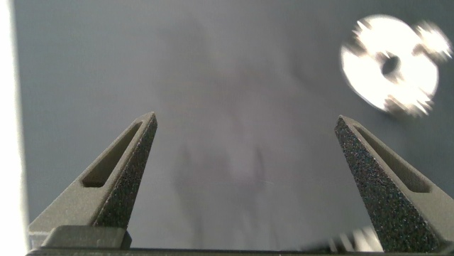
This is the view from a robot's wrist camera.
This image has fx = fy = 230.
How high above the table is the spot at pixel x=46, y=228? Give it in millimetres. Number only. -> 276
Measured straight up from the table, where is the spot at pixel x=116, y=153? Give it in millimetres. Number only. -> 246
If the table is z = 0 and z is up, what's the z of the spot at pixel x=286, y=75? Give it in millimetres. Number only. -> 0
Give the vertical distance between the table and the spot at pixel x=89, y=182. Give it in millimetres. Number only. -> 259
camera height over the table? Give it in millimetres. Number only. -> 343
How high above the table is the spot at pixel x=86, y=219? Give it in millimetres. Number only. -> 273
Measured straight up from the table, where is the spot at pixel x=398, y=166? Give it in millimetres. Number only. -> 259
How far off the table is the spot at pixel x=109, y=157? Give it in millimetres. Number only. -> 250
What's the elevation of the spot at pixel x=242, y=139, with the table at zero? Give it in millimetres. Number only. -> 0
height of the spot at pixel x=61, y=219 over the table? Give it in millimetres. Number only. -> 273
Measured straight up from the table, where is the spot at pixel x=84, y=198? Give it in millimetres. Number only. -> 267
